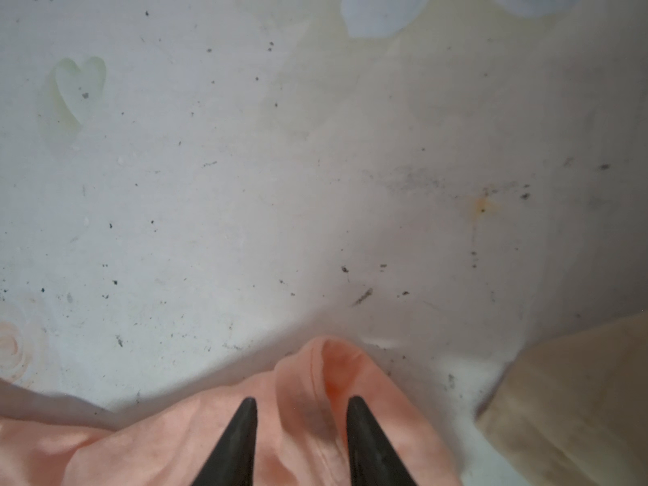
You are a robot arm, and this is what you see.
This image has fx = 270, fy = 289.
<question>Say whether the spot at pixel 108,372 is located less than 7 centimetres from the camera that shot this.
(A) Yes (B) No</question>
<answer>B</answer>
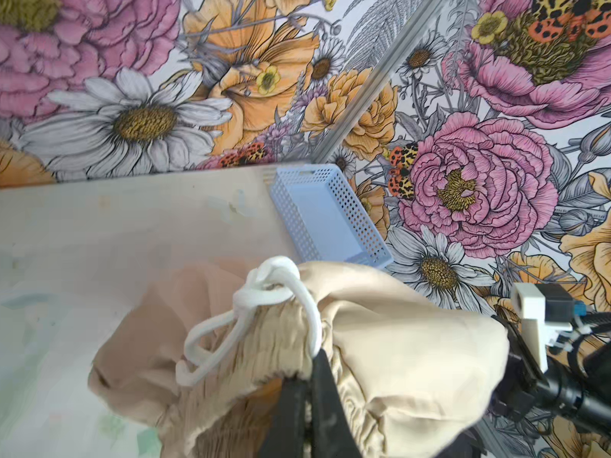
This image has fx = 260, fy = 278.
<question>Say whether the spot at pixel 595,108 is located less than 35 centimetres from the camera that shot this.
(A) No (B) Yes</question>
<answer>A</answer>
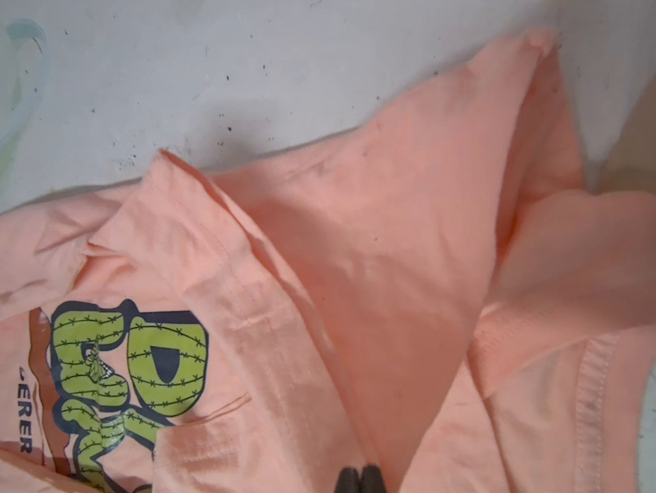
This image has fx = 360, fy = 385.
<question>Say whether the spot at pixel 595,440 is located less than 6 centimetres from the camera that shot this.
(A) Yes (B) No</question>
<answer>B</answer>
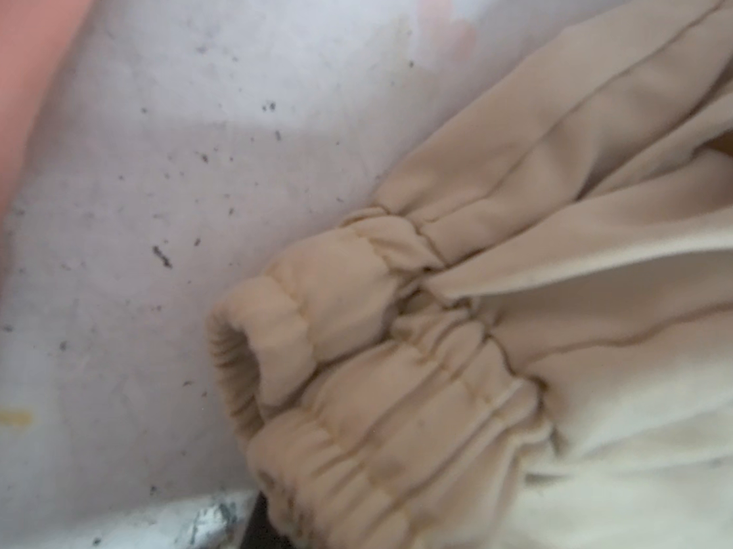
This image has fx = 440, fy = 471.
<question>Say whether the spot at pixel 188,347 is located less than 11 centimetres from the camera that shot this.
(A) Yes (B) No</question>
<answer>A</answer>
